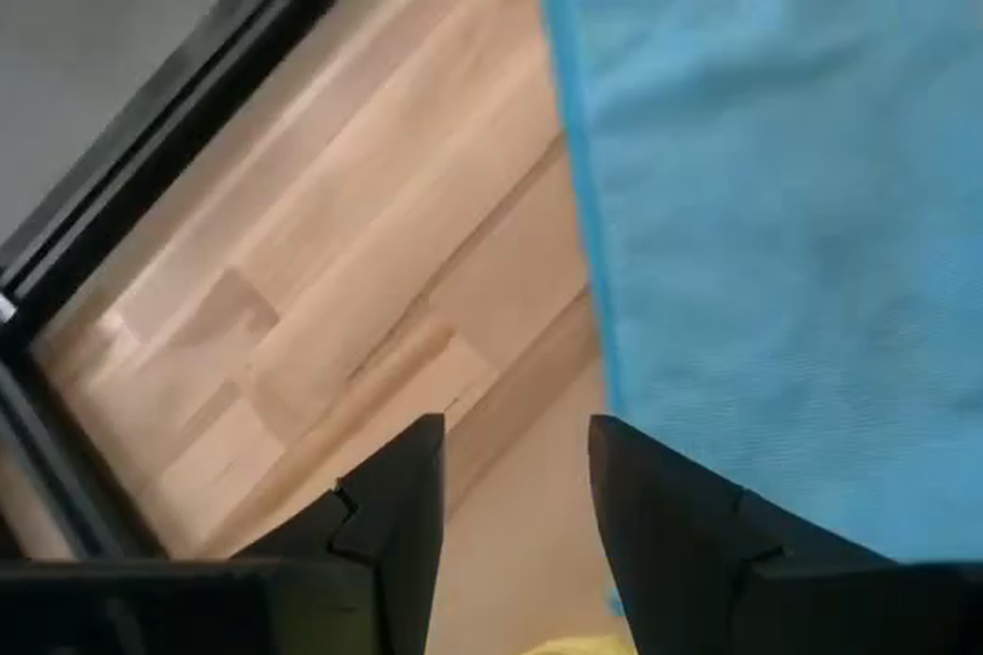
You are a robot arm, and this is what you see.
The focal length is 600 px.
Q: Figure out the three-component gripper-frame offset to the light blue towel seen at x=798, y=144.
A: right by 4.4 inches, then up by 1.9 inches, then forward by 5.2 inches
